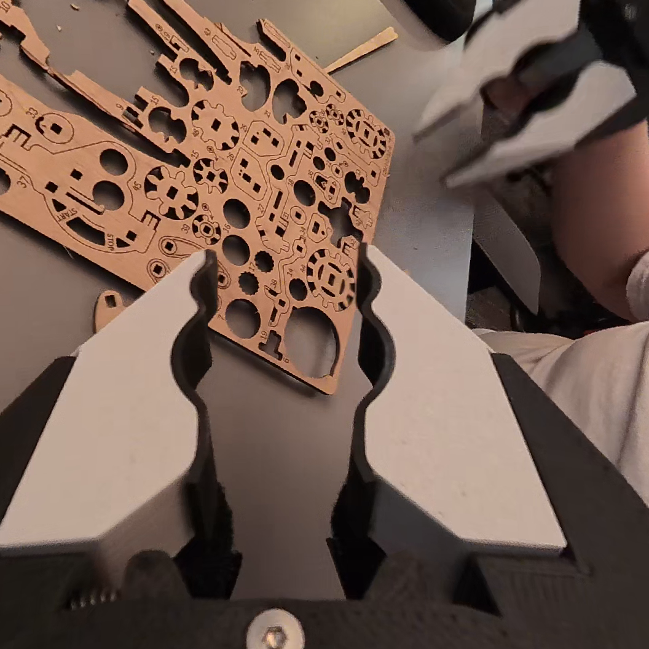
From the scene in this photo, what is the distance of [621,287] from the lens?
44.4 centimetres

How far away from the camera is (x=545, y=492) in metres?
0.072

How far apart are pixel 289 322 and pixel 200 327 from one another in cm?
11.2

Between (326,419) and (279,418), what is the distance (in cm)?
2.6

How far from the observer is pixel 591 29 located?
0.825ft

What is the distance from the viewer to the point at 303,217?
9.03 inches

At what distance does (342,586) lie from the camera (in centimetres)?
20.8

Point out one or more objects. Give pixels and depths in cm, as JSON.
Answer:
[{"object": "wooden parts sheet", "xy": [109, 115], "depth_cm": 17.3}]

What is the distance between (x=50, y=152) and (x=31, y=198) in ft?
0.062

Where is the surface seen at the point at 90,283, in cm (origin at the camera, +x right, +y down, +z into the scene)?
(-7.9, -1.4, 16.0)

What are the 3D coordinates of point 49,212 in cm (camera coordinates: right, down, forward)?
(-9.0, -3.7, 15.2)

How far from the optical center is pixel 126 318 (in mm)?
101

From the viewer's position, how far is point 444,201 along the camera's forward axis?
0.329m

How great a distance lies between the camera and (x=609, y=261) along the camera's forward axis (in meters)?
0.437
